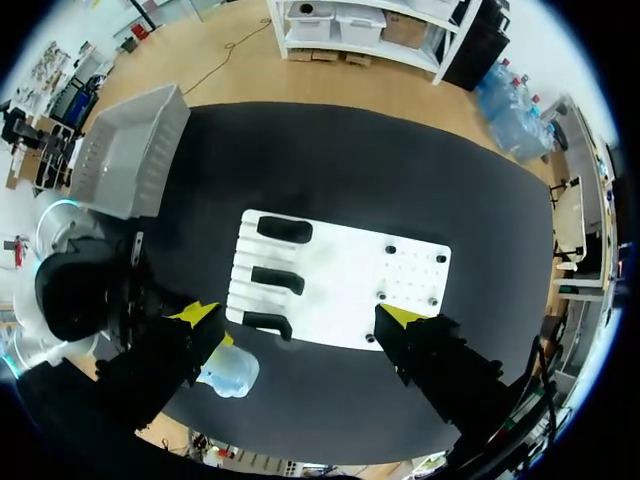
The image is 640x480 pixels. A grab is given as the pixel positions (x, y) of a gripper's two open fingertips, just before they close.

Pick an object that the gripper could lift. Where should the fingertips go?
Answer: [[268, 334], [272, 306]]

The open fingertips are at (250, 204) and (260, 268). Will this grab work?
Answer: No

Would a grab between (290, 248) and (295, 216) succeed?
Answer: Yes

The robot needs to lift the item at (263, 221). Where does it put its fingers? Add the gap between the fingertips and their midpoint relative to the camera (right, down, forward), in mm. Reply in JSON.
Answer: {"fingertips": [[282, 249], [290, 212]], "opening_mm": 48, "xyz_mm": [-26, -3, 262]}

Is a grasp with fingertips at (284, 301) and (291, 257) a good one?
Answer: Yes

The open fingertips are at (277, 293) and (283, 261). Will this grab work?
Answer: Yes

